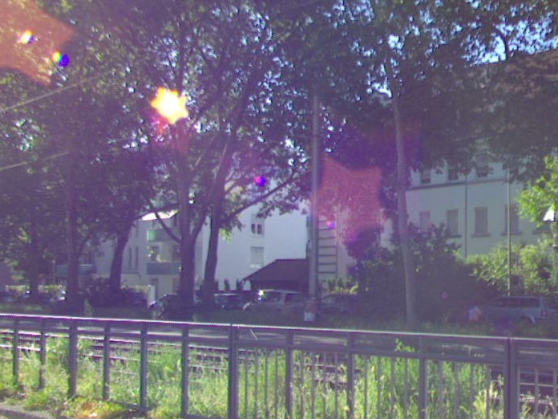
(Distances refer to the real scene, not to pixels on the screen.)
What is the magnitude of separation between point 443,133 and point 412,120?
3.12 m

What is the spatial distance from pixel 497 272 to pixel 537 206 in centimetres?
414

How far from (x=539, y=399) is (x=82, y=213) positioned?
3670 cm

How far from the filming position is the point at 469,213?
49.2m

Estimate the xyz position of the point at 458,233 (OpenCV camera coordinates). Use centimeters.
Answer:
(1151, 141, 4967)

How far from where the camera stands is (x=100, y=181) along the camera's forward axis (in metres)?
47.5

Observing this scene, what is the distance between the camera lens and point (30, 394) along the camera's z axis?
9.81 m

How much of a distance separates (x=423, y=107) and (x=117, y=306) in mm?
25217

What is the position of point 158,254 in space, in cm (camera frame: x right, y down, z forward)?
(-1064, 412, 7549)

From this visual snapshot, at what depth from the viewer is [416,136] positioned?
38.2 meters

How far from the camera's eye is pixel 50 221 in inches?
2152

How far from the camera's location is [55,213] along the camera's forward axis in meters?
49.3

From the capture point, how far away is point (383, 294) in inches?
1152

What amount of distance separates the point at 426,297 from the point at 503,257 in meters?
17.1

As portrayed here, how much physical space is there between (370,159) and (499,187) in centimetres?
1544

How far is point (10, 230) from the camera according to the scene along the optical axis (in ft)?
198

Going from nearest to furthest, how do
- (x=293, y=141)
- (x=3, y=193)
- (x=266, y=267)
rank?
(x=293, y=141) → (x=3, y=193) → (x=266, y=267)

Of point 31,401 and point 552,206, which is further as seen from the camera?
point 552,206

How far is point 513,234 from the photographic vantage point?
46497mm

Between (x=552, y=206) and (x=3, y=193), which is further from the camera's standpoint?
(x=3, y=193)

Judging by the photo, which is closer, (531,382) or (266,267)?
(531,382)

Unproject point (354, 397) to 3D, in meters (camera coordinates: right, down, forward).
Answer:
(1.11, 2.64, 11.39)

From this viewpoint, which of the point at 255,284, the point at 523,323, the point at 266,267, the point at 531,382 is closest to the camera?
the point at 531,382
